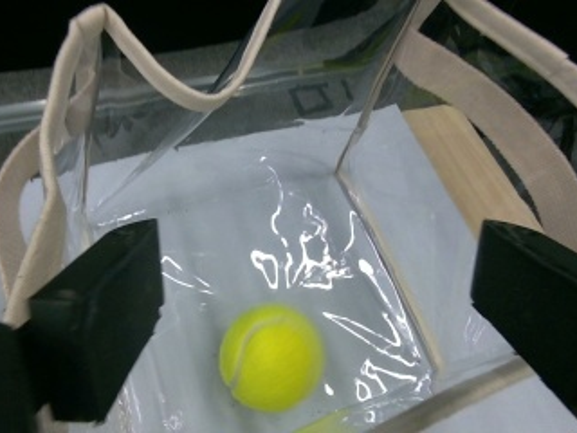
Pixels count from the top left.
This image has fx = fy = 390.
the ball at (273,356)–the point at (444,221) distance: 8.3 inches
the ball at (273,356) or the point at (457,318) in front: the ball at (273,356)
the point at (289,392) or the point at (228,307) in front: the point at (289,392)
sensor-to-point at (440,377) distance: 12.0 inches
range to the point at (424,204): 14.5 inches
distance the point at (440,377) to the point at (228,307): 6.9 inches
camera-to-point at (444,221) distance: 14.4 inches
